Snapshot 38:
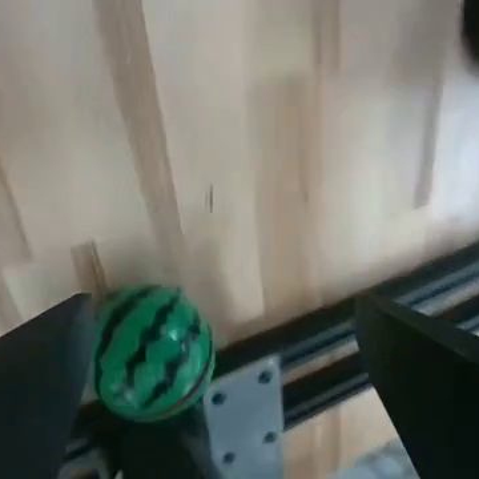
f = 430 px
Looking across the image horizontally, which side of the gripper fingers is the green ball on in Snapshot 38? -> left
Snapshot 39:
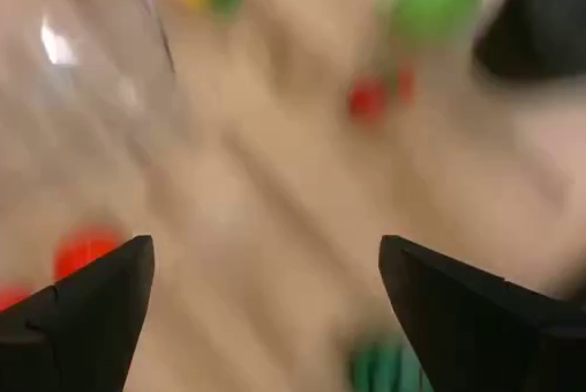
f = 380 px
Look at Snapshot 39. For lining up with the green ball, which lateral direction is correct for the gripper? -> right
